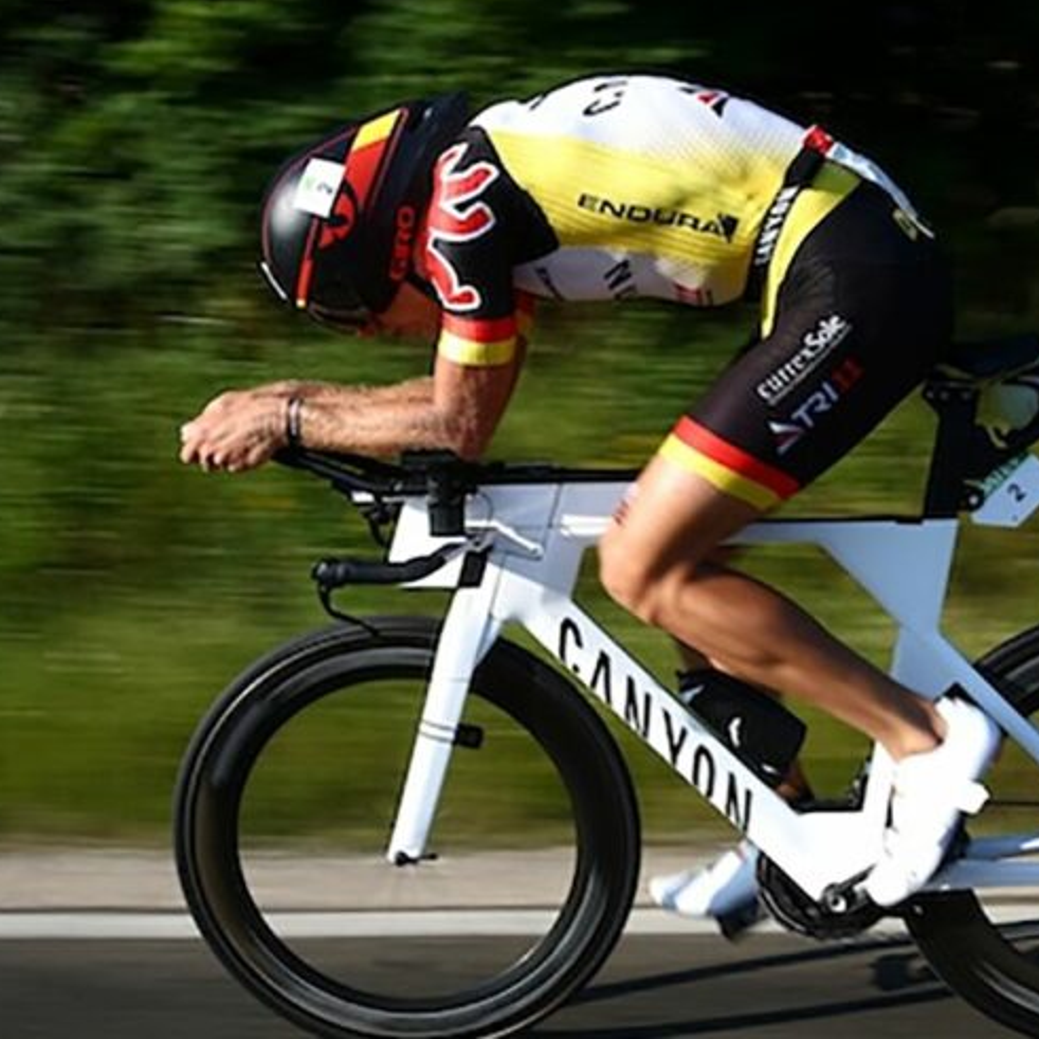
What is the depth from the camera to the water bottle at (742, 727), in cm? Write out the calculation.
Edges: (689, 671), (796, 772)
Physical size across the view ~ 24.9 cm
Size in the image = sqrt((796 - 689)**2 + (772 - 671)**2) = 147 px
Focal length ~ 5760 px
Depth = focal length * physical size / size in the image = 5760 * 24.9 / 147 = 975.7 cm
